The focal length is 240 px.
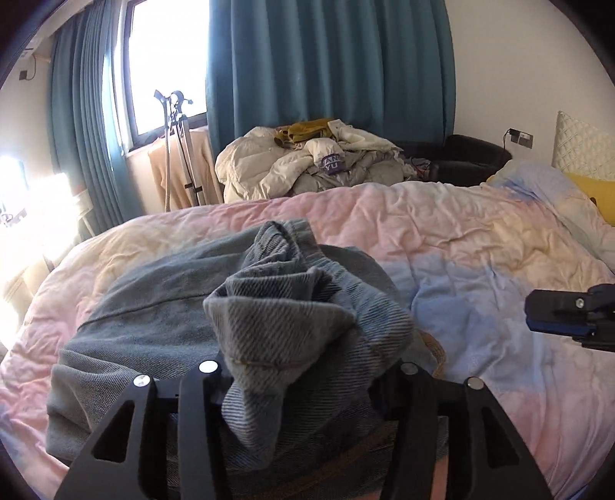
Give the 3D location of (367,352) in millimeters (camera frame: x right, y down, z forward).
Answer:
(23, 34, 82)

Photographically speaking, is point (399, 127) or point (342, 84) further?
point (399, 127)

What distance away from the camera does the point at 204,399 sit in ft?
0.204

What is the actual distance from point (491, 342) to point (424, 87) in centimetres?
177.0

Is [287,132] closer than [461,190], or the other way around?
[461,190]

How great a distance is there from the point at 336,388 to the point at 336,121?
4.044 ft

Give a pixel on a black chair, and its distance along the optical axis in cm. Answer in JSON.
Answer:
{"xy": [473, 154], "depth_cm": 115.6}

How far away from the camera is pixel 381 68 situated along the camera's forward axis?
103.4cm

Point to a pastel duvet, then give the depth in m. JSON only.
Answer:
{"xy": [461, 250], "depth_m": 0.356}

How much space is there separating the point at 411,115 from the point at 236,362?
1797mm

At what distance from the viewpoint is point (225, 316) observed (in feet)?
0.244

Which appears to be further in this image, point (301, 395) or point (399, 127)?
point (399, 127)

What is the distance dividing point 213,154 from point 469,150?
166.5 cm

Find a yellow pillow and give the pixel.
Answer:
(605,199)

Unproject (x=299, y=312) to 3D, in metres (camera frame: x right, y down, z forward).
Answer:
(-0.003, 0.017, 0.079)

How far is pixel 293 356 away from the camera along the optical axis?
0.075m

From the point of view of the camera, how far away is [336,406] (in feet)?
0.255

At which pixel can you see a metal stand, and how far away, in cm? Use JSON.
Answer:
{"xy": [187, 146], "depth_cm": 96.5}

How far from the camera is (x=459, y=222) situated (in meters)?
0.417

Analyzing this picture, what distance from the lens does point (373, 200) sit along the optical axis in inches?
18.45

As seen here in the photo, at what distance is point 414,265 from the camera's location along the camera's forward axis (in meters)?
0.331
